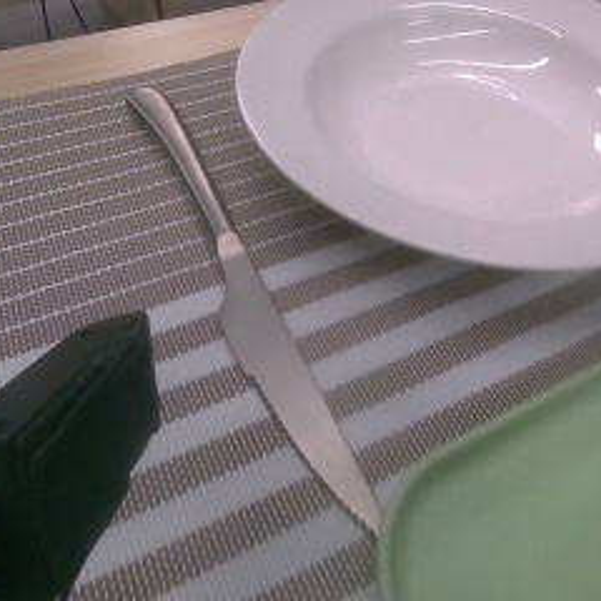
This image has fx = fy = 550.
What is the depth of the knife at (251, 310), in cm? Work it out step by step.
Actual span: about 2.0 cm
Edges: (223, 326), (272, 300)
Span in pixels = sqrt((272 - 223)^2 + (326 - 300)^2) = 55 px
Depth = focal length * actual span / span in pixels = 550 * 2.0 / 55 = 20.0 cm
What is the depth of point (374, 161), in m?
0.24
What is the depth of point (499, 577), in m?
0.15
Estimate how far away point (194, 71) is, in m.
0.28
